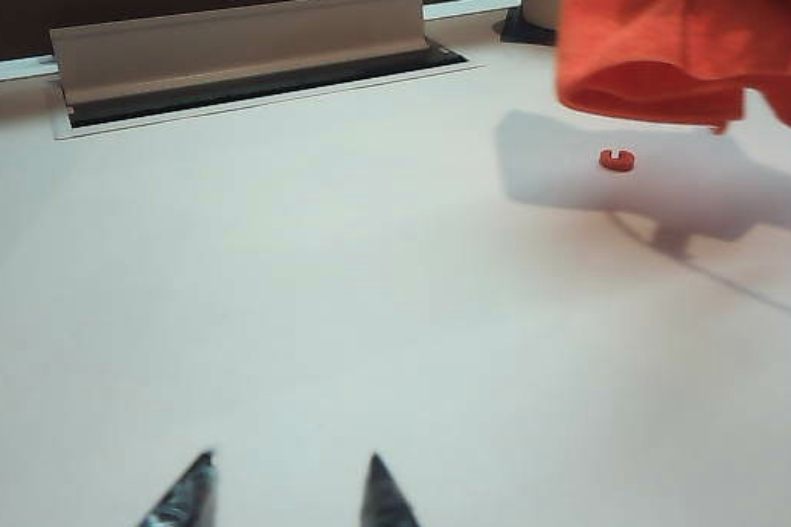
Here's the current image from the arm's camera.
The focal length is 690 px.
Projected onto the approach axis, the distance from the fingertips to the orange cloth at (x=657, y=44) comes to 0.32 metres.
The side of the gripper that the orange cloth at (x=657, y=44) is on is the right.
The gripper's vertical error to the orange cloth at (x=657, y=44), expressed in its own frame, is 0.03 metres down.
